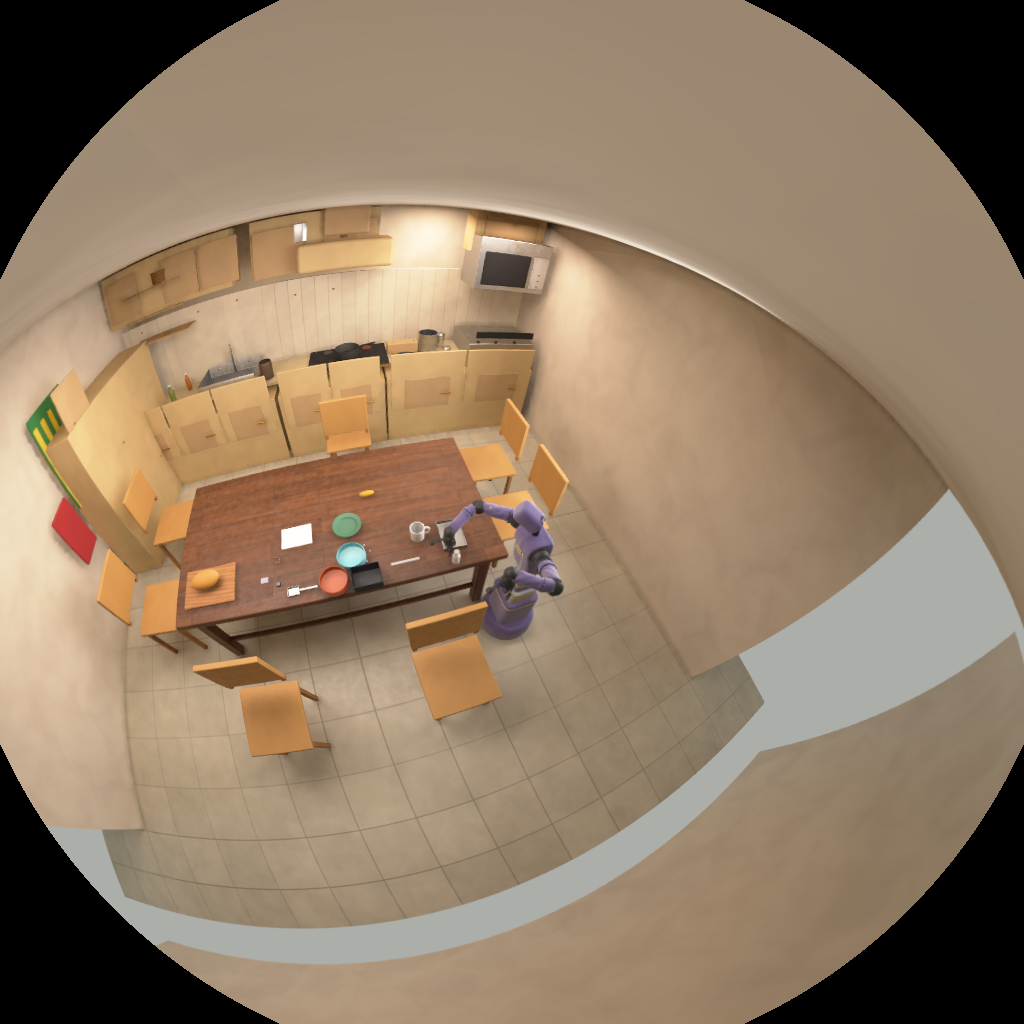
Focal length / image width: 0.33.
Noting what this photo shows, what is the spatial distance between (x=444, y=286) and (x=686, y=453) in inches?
123.62

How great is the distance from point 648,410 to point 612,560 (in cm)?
151.2

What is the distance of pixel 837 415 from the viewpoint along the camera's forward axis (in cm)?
120.0

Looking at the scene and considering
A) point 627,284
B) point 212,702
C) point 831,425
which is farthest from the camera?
point 627,284

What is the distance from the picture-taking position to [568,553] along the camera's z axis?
3231 millimetres

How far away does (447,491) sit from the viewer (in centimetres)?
240.4

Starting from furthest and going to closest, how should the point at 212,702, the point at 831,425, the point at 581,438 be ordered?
the point at 581,438, the point at 212,702, the point at 831,425

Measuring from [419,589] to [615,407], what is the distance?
7.733 feet

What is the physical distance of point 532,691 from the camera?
7.613 ft

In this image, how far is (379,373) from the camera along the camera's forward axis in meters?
3.05

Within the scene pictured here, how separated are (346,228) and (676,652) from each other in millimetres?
5026

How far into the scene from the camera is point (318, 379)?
2771 mm

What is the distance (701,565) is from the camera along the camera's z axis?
236.1 centimetres

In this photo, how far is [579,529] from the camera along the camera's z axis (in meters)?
3.46

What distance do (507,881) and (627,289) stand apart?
465.0 centimetres

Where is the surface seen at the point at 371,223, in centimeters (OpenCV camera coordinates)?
(-132.4, -271.9, 217.6)

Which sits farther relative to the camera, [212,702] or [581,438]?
[581,438]

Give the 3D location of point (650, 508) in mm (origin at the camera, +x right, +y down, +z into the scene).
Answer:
(1206, -30, 2785)

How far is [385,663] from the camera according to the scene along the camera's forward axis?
2.23 metres

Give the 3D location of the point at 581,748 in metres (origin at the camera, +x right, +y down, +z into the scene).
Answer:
(0.520, 1.769, 2.071)

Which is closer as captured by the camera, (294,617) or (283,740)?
(283,740)

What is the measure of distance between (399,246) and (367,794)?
519.9 centimetres

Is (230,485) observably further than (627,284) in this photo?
No
